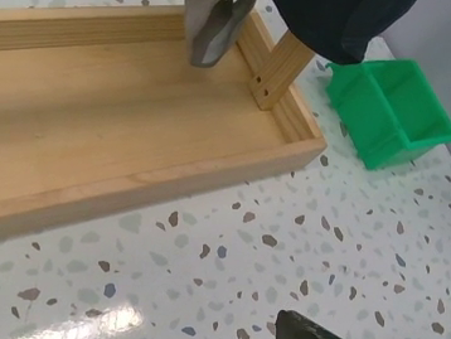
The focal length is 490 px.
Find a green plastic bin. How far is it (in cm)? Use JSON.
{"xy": [384, 101], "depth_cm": 66.7}
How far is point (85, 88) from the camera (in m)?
0.58
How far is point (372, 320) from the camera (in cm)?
61.5
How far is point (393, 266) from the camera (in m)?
0.66
